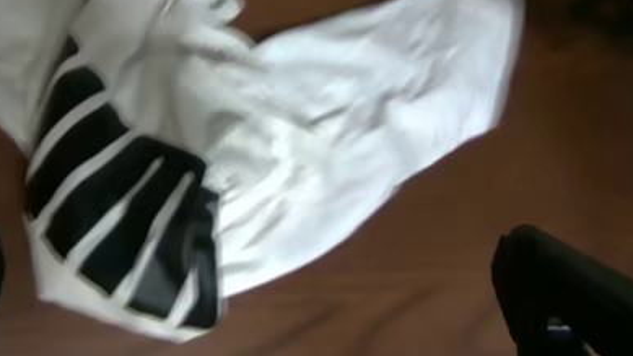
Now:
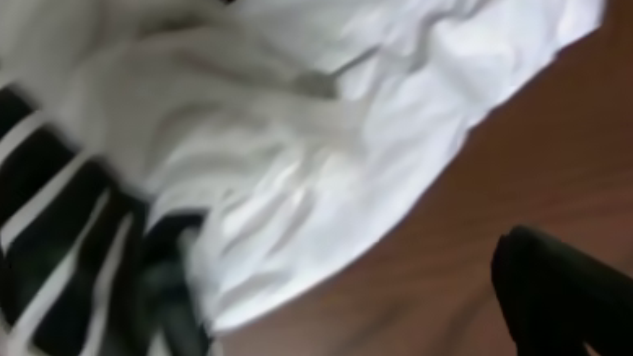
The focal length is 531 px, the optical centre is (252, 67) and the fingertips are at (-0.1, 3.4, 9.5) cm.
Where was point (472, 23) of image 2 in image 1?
[413, 105]
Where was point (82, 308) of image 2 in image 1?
[131, 243]
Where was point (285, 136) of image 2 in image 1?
[284, 153]
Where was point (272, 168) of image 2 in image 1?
[271, 174]
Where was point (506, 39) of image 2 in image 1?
[433, 123]
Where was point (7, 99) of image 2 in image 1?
[85, 76]
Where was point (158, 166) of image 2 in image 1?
[211, 146]
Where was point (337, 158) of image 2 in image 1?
[316, 178]
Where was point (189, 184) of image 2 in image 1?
[223, 167]
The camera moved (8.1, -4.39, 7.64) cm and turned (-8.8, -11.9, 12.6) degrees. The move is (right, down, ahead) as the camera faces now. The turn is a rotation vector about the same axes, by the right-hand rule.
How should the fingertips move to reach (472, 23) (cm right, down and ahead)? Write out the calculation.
Match in image 1: (413, 105)
Lens distortion: small
Without the rotation = (413, 105) rotated by (8.8, 11.9, -12.6) degrees = (540, -29)
Parallax in x = 540 - 472 = 68 px
Pixels from centre = 540 - 252 = 288 px
Depth = (focal length * move right - pixels from centre * move ahead) / parallax = (531 * 8.1 - 288 * 7.64) / 68 = (4301.1 - 2200.32) / 68 = 2100.78 / 68 = 30.9 cm
Right of the camera = (x - centre x) * depth / focal length = (472 - 252) * 30.9 / 531 = 12.8 cm
Down from the camera = (y - centre y) * depth / focal length = (23 - 67) * 30.9 / 531 = -2.6 cm
Offset = (right, down, depth) - fingertips = (12.8, -2.6, 30.9) - (-0.1, 3.4, 9.5) = (12.9, -6.0, 21.4) cm
Would closing now pinch that exact spot? no
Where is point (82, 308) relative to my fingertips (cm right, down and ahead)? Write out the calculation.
Match in image 1: (131, 243)
Lens distortion: small
Without the rotation = (131, 243) rotated by (8.8, 11.9, -12.6) degrees = (275, 163)
Parallax in x = 275 - 82 = 193 px
Pixels from centre = 275 - 252 = 23 px
Depth = (focal length * move right - pixels from centre * move ahead) / parallax = (531 * 8.1 - 23 * 7.64) / 193 = (4301.1 - 175.72) / 193 = 4125.38 / 193 = 21.4 cm
Right of the camera ~ -6.9 cm
Down from the camera ~ 9.8 cm
Offset = (right, down, depth) - fingertips = (-6.9, 9.8, 21.4) - (-0.1, 3.4, 9.5) = (-6.8, 6.4, 11.9) cm
Would closing now pinch that exact spot? no
